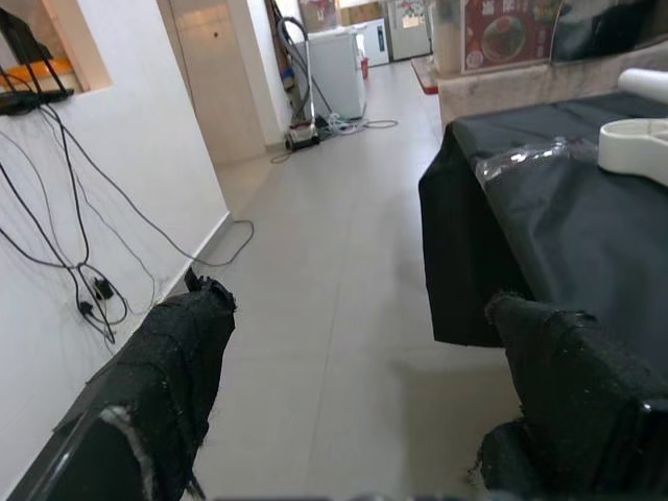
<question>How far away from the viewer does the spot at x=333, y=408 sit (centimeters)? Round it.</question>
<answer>Approximately 100cm.</answer>
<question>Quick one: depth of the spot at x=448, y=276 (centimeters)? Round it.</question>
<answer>Around 82cm.</answer>
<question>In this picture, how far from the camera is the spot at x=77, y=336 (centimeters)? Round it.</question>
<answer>Around 106cm.</answer>
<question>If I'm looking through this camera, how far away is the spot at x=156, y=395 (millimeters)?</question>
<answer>It's roughly 66mm from the lens.</answer>
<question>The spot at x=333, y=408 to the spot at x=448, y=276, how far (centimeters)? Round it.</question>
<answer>About 43cm, straight-line.</answer>
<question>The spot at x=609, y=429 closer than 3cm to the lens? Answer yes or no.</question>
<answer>no</answer>
